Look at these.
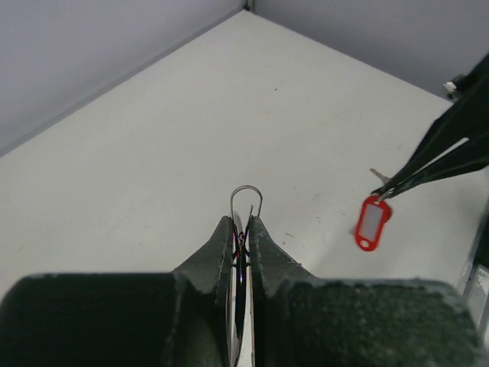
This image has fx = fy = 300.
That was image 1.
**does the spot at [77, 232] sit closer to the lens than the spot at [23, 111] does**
yep

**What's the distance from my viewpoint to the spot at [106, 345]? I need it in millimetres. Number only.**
30

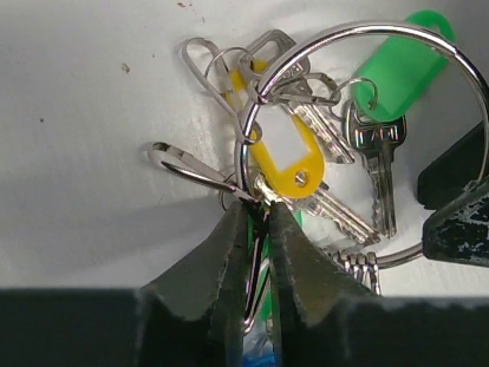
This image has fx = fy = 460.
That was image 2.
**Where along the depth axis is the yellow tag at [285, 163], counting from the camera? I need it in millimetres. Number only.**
150

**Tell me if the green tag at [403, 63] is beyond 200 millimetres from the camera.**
nope

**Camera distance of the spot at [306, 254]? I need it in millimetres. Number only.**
100

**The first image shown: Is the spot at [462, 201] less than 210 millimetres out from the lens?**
nope

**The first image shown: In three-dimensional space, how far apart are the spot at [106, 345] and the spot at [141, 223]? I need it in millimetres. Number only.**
450

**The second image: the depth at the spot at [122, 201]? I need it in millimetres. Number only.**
148

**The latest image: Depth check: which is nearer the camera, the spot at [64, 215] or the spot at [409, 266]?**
spot at [64, 215]

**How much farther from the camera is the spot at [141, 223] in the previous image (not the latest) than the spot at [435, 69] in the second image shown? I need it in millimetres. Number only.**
290

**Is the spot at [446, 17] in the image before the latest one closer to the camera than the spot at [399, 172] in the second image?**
nope

